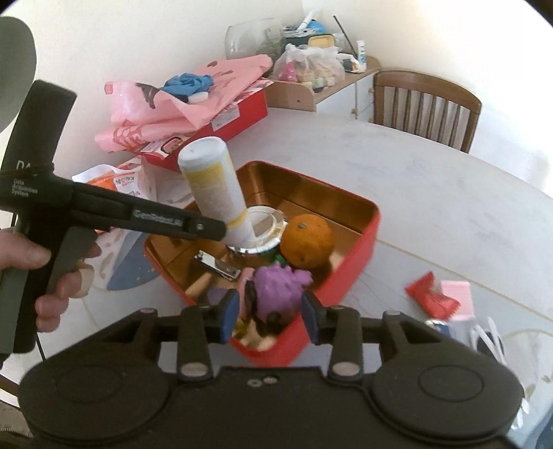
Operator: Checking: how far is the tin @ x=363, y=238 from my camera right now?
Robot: roughly 212 millimeters
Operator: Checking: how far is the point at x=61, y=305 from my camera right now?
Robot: roughly 134 millimeters
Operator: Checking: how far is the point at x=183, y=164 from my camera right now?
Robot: roughly 203 millimeters
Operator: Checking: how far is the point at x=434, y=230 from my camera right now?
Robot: roughly 280 millimeters
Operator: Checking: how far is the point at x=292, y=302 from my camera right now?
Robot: roughly 202 millimeters
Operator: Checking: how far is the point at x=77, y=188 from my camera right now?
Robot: roughly 109 millimeters
